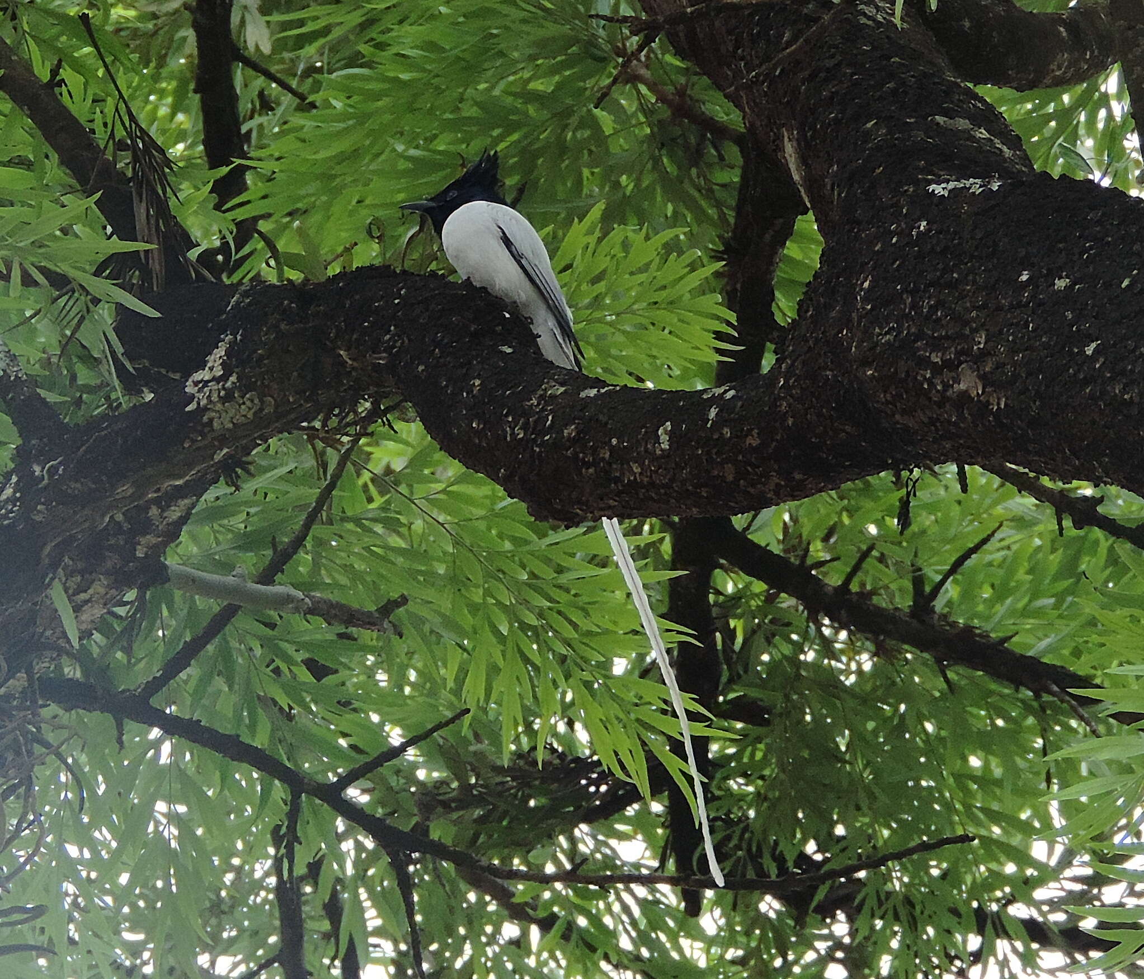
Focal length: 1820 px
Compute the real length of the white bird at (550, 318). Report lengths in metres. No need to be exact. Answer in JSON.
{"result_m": 0.40}
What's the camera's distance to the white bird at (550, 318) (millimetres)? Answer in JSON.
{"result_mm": 947}
